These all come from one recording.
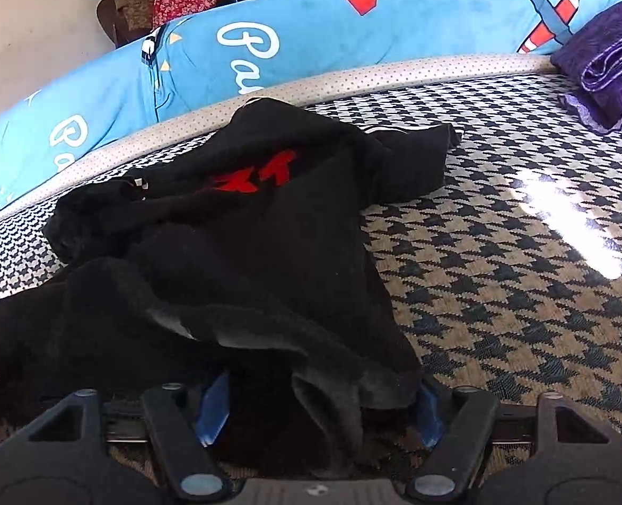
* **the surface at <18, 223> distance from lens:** 49.1 cm.
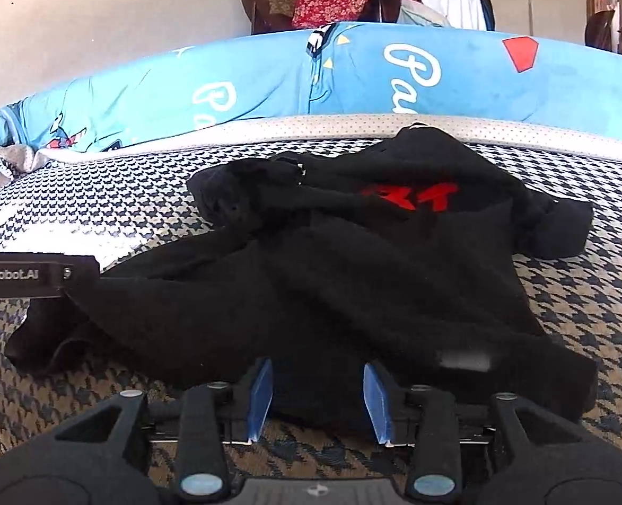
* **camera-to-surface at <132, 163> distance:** 60.2 cm.
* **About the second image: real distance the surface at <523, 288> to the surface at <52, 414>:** 32.5 cm.
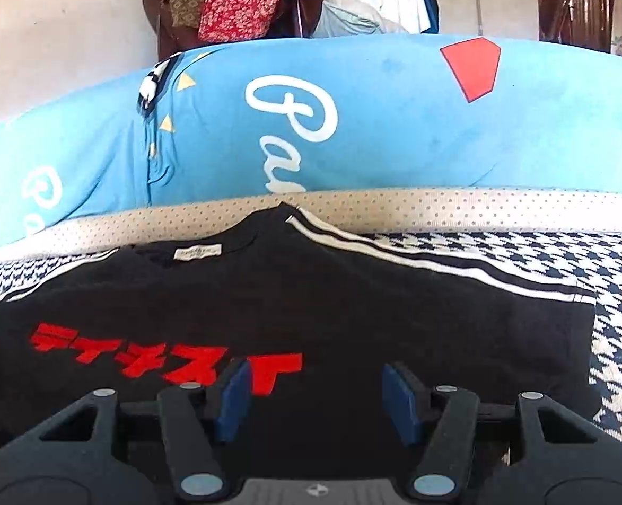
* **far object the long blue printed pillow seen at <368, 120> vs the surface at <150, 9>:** The surface at <150, 9>.
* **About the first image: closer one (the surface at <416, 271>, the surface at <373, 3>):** The surface at <416, 271>.
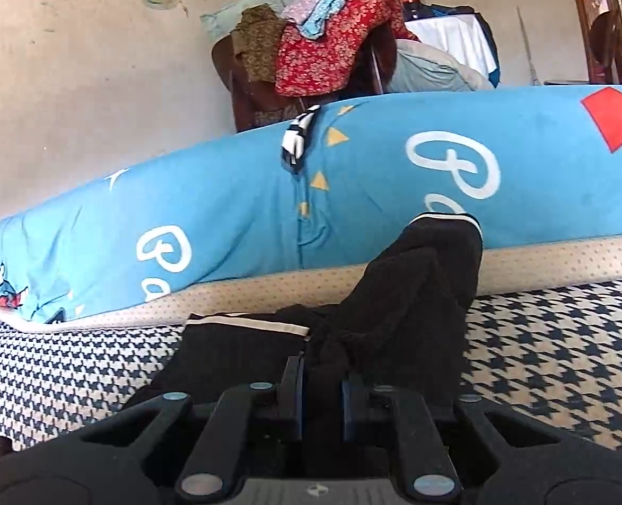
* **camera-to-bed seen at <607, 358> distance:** 21.4 cm.
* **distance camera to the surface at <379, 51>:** 111.7 cm.
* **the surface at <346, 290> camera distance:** 35.3 cm.
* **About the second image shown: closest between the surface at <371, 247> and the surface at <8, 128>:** The surface at <371, 247>.
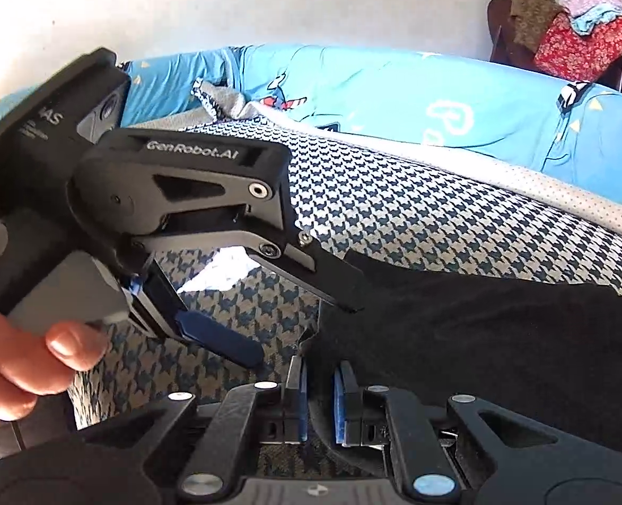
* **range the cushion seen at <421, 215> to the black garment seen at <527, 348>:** 22.0 cm.
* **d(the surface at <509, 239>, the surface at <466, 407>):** 34.3 cm.
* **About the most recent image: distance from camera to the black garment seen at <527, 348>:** 23.0 cm.
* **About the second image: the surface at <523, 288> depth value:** 23.7 cm.
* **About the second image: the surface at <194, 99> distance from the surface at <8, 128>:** 51.2 cm.
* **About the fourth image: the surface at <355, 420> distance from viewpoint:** 8.4 cm.
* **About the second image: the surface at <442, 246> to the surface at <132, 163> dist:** 52.7 cm.
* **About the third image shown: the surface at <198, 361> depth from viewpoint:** 24.0 cm.
